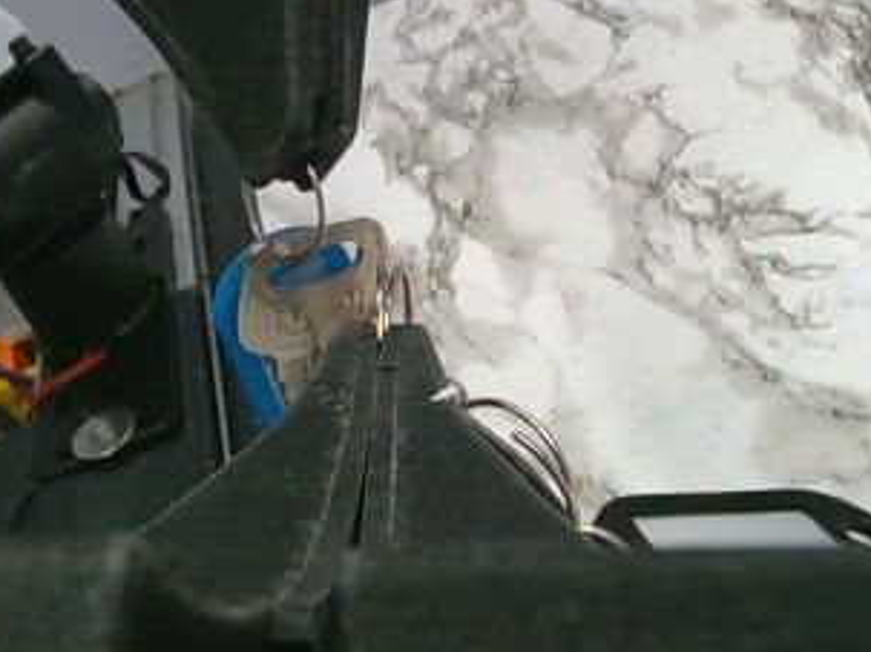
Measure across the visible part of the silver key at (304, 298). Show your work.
Physical span ≈ 2.6 cm
Endpoints: (249, 350), (379, 228)
Span in the image = sqrt((379 - 249)^2 + (350 - 228)^2) = 178 px
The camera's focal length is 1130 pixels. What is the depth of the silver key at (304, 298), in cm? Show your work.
Depth = focal length * physical span / span in the image = 1130 * 2.6 / 178 = 16.5 cm
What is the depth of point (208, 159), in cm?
69.1
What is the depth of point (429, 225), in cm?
55.2
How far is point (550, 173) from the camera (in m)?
0.553
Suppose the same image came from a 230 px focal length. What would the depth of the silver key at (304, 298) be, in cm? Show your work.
Depth = focal length * physical span / span in the image = 230 * 2.6 / 178 = 3.4 cm
